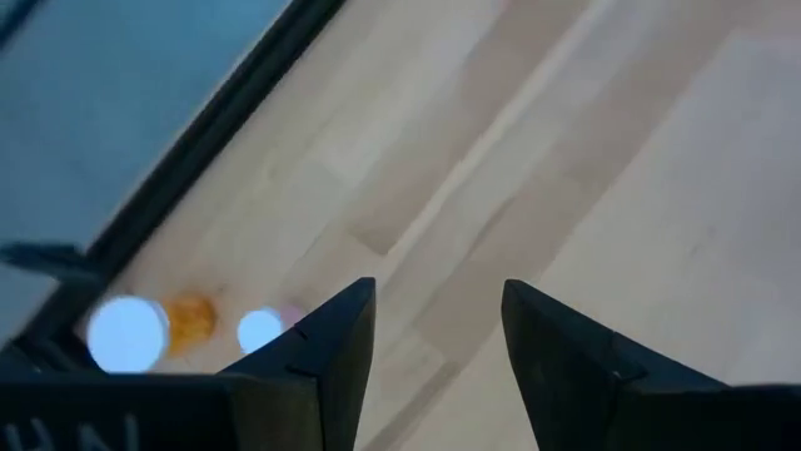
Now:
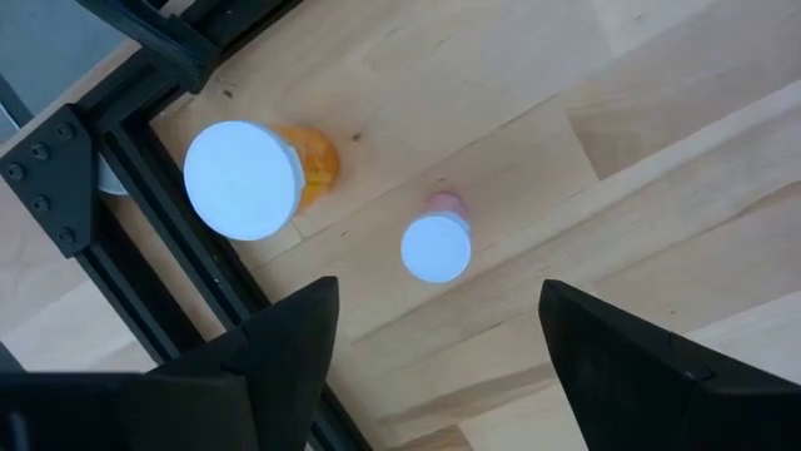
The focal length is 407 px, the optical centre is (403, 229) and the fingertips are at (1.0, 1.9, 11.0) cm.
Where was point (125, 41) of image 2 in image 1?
[50, 283]
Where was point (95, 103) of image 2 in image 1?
[28, 330]
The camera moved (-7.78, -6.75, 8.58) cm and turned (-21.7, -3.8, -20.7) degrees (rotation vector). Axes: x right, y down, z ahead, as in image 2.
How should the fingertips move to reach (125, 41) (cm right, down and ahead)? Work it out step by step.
Same point in image 1: (50, 283)
Lens distortion: small
Corrected for the turn = (50, 283) rotated by (21.7, 3.8, 20.7) degrees = (100, 2)
Parallax in y = 2 - 41 = -39 px
Pixels from centre = 2 - 229 = -227 px
Depth = (focal length * move down - pixels from centre * move ahead) / parallax = (407 * (-6.75) - (-227) * 8.58) / (-39) = (-2747.25 - (-1947.66)) / (-39) = -799.59 / (-39) = 20.5 cm
Right of the camera ~ -14.2 cm
Down from the camera ~ -9.6 cm
From the fingertips = (right, down, depth) - fingertips = (-14.2, -9.6, 20.5) - (1.0, 1.9, 11.0) = (-15.2, -11.5, 9.5) cm
Between the fingers? no
